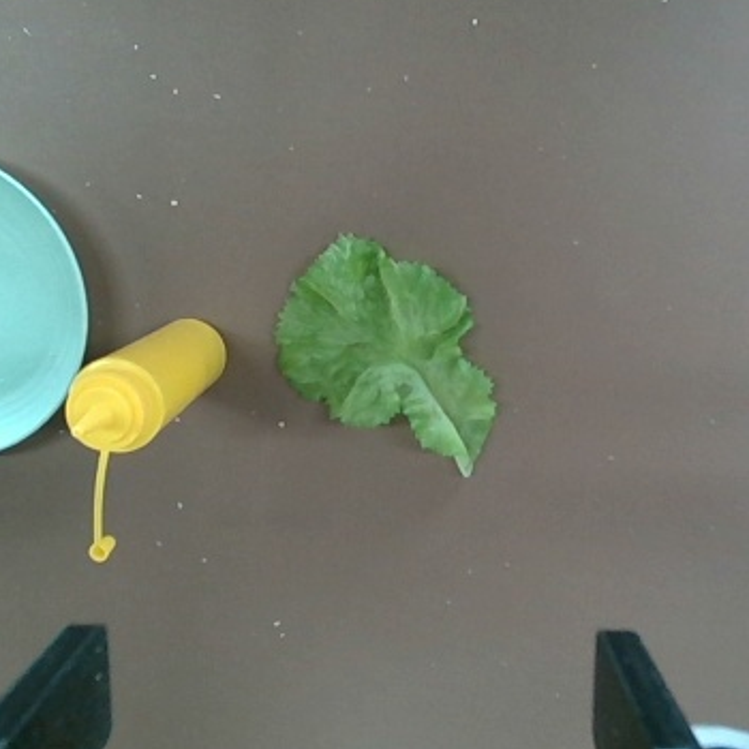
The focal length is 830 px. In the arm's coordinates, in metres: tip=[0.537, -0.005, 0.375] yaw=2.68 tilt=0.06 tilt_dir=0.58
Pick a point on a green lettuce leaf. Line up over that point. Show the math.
Green lettuce leaf: pixel (386, 352)
Spot straight below the gripper: (410, 343)
Offset right in the image ≈ -0.016 m
Offset up in the image ≈ -0.006 m
Image right, in the arm's axes = (cos(yaw), sin(yaw)) = (cos(2.68), sin(2.68)) = (-0.895, 0.445)
Image up, in the arm's axes = (-sin(yaw), cos(yaw)) = (-0.445, -0.895)
Move = offset right × image right + offset up × image up = -0.016 × (-0.895, 0.445) + (-0.006) × (-0.445, -0.895) = (0.017, -0.002) m
Goal = tip + move = (0.537, -0.005) + (0.017, -0.002) = (0.554, -0.007) m
Length of the move = √(0.017² + (-0.002)²) = 0.017 m
Lined up before moving (within 0.02 m)? 0.017 < 0.02, so yes
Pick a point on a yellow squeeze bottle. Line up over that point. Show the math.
Yellow squeeze bottle: pixel (146, 384)
Spot straight below the gripper: (410, 343)
Offset right in the image ≈ -0.125 m
Offset up in the image ≈ 0.002 m
Image right, in the arm's axes = (cos(yaw), sin(yaw)) = (cos(2.68), sin(2.68)) = (-0.895, 0.445)
Image up, in the arm's axes = (-sin(yaw), cos(yaw)) = (-0.445, -0.895)
Move = offset right × image right + offset up × image up = -0.125 × (-0.895, 0.445) + 0.002 × (-0.445, -0.895) = (0.111, -0.057) m
Goal = tip + move = (0.537, -0.005) + (0.111, -0.057) = (0.648, -0.062) m
Length of the move = √(0.111² + (-0.057)²) = 0.125 m
Lined up before moving (within 0.02 m)? 0.125 ≥ 0.02, so no
